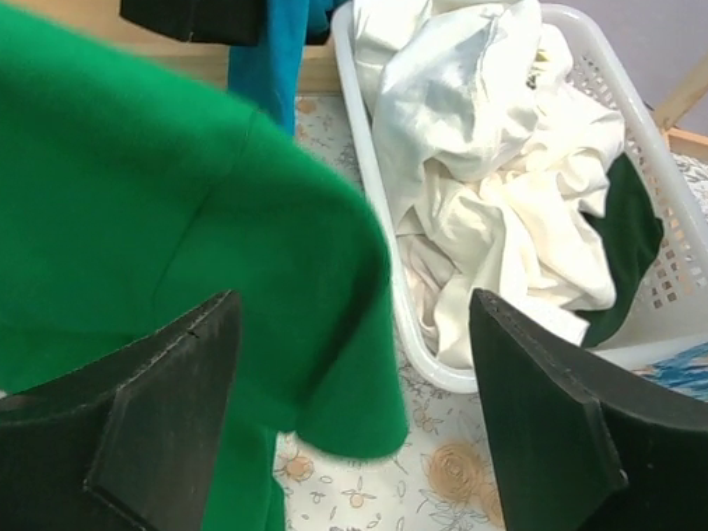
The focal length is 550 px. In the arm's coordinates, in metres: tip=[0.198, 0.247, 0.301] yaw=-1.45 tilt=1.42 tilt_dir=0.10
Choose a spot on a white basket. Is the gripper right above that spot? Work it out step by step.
White basket: at (687, 303)
Going straight down, the gripper lands at: (295, 464)
Offset right in the image ≈ 0.294 m
Offset up in the image ≈ 0.115 m
Image right, in the arm's axes = (cos(yaw), sin(yaw)) = (cos(-1.45), sin(-1.45)) = (0.121, -0.993)
Image up, in the arm's axes = (-sin(yaw), cos(yaw)) = (0.993, 0.121)
Move = offset right × image right + offset up × image up = 0.294 × (0.121, -0.993) + 0.115 × (0.993, 0.121) = (0.150, -0.278) m
Target = tip + move = (0.198, 0.247) + (0.150, -0.278) = (0.348, -0.031) m
Distance to move = √(0.150² + (-0.278)²) = 0.316 m
Lined up (within 0.02 m)? 0.316 ≥ 0.02, so no
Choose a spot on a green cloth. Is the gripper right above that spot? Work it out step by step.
Green cloth: at (631, 231)
Going straight down, the gripper lands at: (295, 464)
Offset right in the image ≈ 0.254 m
Offset up in the image ≈ 0.171 m
Image right, in the arm's axes = (cos(yaw), sin(yaw)) = (cos(-1.45), sin(-1.45)) = (0.121, -0.993)
Image up, in the arm's axes = (-sin(yaw), cos(yaw)) = (0.993, 0.121)
Move = offset right × image right + offset up × image up = 0.254 × (0.121, -0.993) + 0.171 × (0.993, 0.121) = (0.201, -0.232) m
Target = tip + move = (0.198, 0.247) + (0.201, -0.232) = (0.399, 0.015) m
Distance to move = √(0.201² + (-0.232)²) = 0.307 m
Lined up (within 0.02 m)? 0.307 ≥ 0.02, so no
